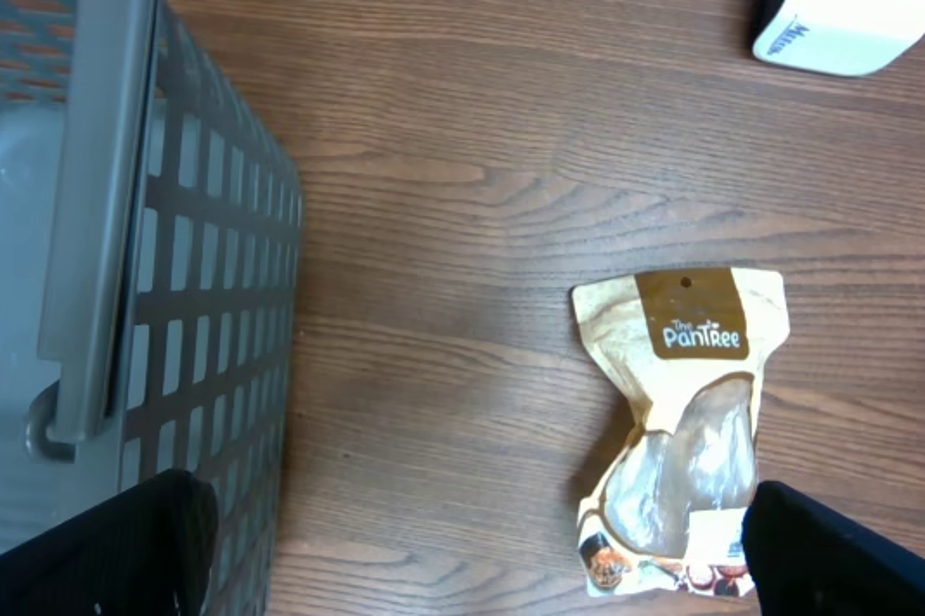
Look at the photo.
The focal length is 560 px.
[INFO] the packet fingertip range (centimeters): 31.3
